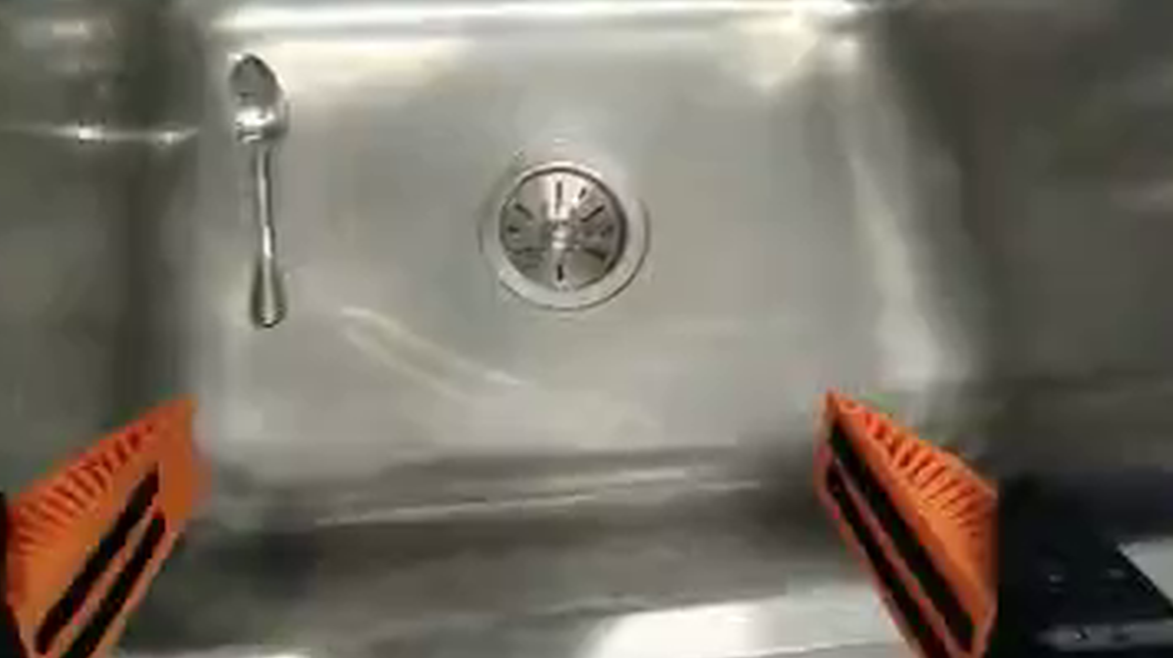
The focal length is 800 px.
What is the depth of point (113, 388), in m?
0.387
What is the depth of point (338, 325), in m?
0.488
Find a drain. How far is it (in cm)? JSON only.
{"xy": [560, 233], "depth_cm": 52.2}
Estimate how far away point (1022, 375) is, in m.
0.462
